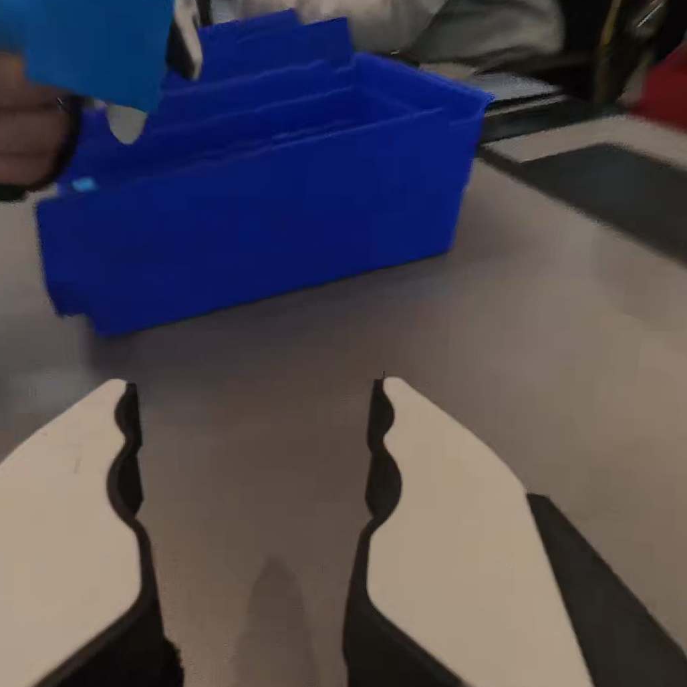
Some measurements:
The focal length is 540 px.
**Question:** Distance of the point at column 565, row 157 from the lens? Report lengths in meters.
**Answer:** The camera is 0.576 meters from the point at column 565, row 157.

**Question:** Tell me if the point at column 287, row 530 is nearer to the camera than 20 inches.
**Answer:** Yes

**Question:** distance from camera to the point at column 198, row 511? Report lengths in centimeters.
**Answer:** Roughly 23.6 centimeters.

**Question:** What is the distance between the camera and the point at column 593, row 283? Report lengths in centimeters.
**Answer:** Its depth is about 38.9 centimeters.

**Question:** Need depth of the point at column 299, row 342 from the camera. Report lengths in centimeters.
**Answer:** About 34.8 centimeters from the camera.

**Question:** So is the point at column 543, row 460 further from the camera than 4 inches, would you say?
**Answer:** Yes

